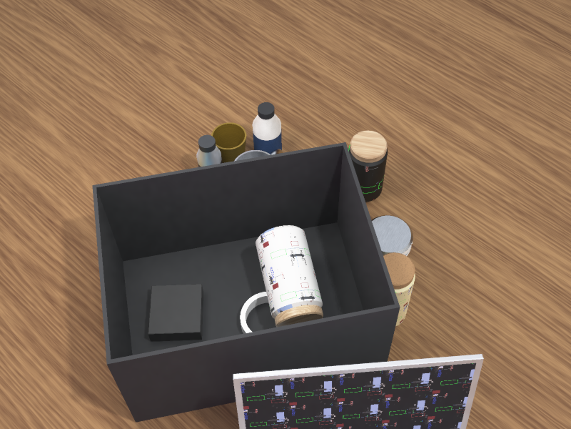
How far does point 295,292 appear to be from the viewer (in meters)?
1.19

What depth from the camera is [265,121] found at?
137.6cm

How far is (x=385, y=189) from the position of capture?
143.8 cm

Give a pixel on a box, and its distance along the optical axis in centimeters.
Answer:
(176,312), 126.1 centimeters

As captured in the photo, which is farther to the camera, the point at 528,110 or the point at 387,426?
the point at 528,110

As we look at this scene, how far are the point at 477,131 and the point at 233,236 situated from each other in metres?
0.54

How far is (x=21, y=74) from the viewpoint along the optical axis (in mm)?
1621

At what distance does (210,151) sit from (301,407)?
1.633ft

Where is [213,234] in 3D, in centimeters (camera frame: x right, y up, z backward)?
(-12.5, -3.6, -134.3)

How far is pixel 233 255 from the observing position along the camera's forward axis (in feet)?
4.45

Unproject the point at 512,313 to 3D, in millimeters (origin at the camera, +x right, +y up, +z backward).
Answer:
(380, -166, -1288)

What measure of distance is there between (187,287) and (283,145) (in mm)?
370

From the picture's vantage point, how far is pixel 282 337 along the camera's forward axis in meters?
1.05

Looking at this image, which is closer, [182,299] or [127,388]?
[127,388]

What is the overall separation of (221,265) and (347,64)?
0.55 m

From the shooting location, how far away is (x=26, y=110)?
5.125 feet

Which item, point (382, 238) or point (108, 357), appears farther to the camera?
point (382, 238)

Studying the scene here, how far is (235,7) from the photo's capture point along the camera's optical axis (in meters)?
1.73
